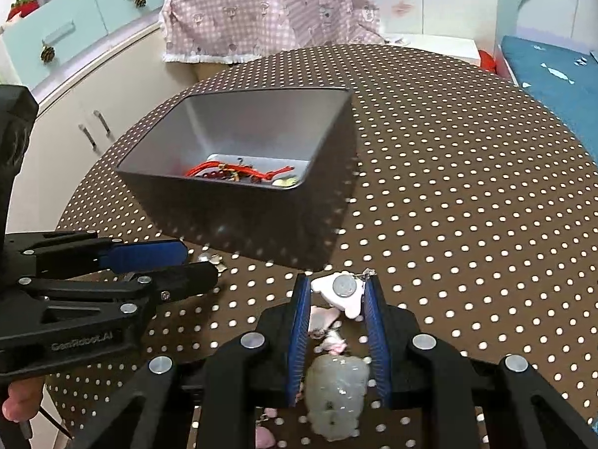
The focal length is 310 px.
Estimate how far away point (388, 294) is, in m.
0.16
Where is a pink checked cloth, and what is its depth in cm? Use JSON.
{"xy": [222, 14], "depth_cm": 83.0}
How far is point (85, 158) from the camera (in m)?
0.70
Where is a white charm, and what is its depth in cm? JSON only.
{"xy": [340, 288], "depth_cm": 12.6}
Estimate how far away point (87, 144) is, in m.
0.70
